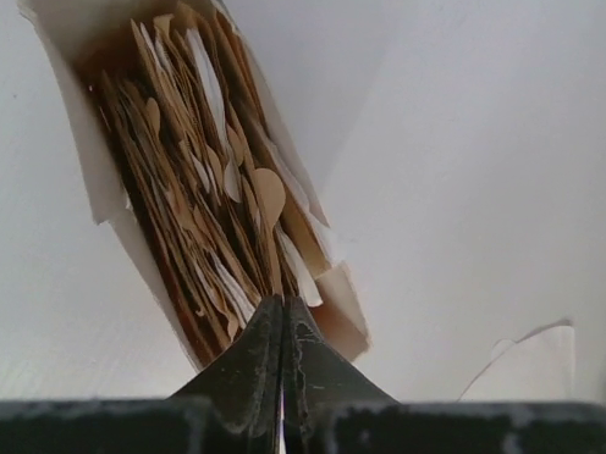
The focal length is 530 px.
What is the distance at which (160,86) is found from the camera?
0.168 metres

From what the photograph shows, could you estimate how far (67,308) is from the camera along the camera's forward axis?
0.276 meters

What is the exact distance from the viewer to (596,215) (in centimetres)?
34.0

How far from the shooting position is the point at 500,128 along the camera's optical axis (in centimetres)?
31.9

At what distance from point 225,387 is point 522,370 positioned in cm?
30.9

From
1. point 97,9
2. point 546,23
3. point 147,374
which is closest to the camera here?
point 97,9

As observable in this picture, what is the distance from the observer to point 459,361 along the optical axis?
330 mm

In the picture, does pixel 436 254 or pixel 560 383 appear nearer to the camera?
pixel 436 254

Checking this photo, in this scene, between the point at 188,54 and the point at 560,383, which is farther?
the point at 560,383

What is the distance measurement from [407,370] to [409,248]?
7.6 cm

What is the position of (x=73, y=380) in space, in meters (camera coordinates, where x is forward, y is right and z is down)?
(0.281, -0.126, 0.084)

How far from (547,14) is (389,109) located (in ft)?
0.375

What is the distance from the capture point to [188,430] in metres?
0.032

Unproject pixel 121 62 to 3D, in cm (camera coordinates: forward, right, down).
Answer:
(17.9, -6.2, -5.6)

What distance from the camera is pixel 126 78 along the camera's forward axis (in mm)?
180

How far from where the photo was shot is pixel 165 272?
0.171m

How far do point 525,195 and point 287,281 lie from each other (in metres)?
0.215

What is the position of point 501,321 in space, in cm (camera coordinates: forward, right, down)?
(33.4, 12.6, 6.0)

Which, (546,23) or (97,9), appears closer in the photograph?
(97,9)

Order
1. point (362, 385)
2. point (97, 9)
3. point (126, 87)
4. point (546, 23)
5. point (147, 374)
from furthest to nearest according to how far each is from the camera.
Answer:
point (546, 23), point (147, 374), point (126, 87), point (97, 9), point (362, 385)

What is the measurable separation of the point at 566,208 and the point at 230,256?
252 millimetres

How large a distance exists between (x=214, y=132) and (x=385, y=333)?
19.3cm

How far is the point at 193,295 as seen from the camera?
0.559 feet
